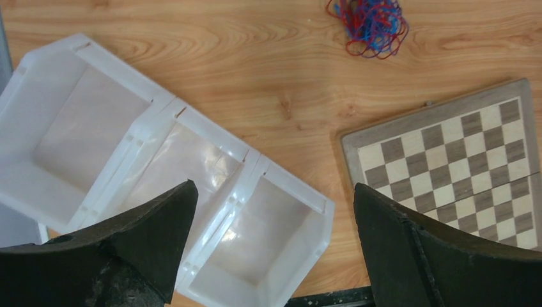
<question>Kindly provide the distance between the surface at 236,79 and the surface at 463,177. Measure in mm. Leave out the unit.</question>
<answer>349</answer>
<question>Is it the surface at 464,283 or the surface at 415,171 that's closer to the camera?</question>
<answer>surface at 464,283</answer>
<question>Need to know if the surface at 399,162 is further from the camera than the surface at 183,233. Write 1 for yes and 0 for no.</question>
<answer>1</answer>
<question>I'd like the distance from the camera to the surface at 236,79. Measure in mm. Leave out the unit.</question>
<answer>358</answer>
<question>From where this photo was taken, how far away is the surface at 463,177, in mm? Leave out the unit.</question>
<answer>397</answer>
<question>Guess how far the surface at 396,33 is from the lens. Measure in mm. Leave out the unit.</question>
<answer>346</answer>
